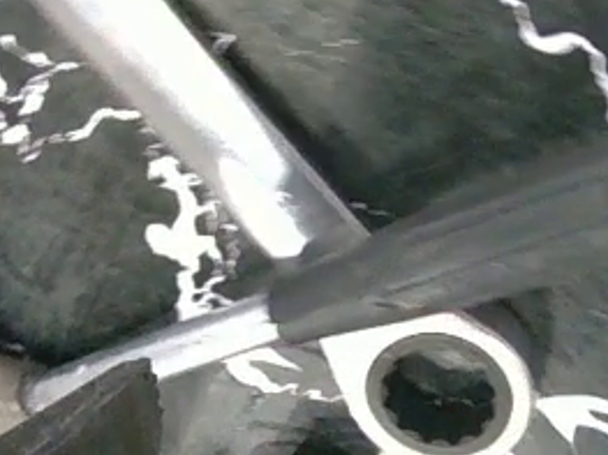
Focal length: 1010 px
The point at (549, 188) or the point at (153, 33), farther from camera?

point at (153, 33)

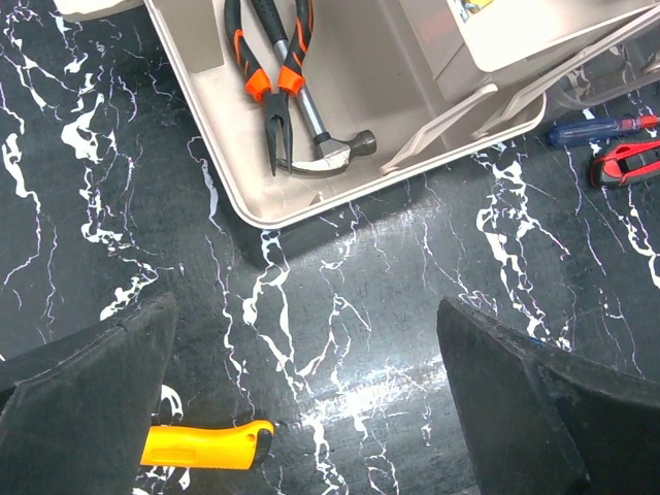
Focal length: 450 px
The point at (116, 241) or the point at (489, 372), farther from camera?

point at (116, 241)

